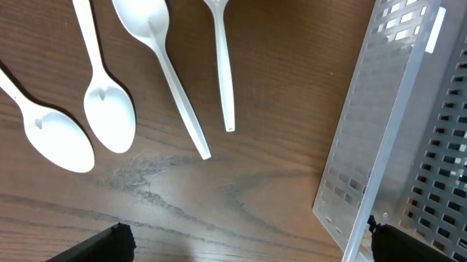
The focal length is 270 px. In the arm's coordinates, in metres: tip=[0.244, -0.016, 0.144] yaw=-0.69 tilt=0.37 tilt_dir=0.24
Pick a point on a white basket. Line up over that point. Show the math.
White basket: pixel (420, 152)
Spot straight below the gripper: (210, 153)
Gap right in the picture ≈ 0.225 m
Gap up in the picture ≈ -0.005 m
Picture right, in the arm's axes = (cos(yaw), sin(yaw)) = (cos(-0.69), sin(-0.69)) = (0.771, -0.637)
Picture up, in the arm's axes = (-sin(yaw), cos(yaw)) = (0.637, 0.771)
Move = gap right × picture right + gap up × picture up = 0.225 × (0.771, -0.637) + (-0.005) × (0.637, 0.771) = (0.170, -0.147) m
Target = tip + move = (0.244, -0.016) + (0.170, -0.147) = (0.414, -0.163) m
Distance to move = √(0.170² + (-0.147)²) = 0.225 m
Lined up before the move (within 0.02 m)? 0.225 ≥ 0.02, so no
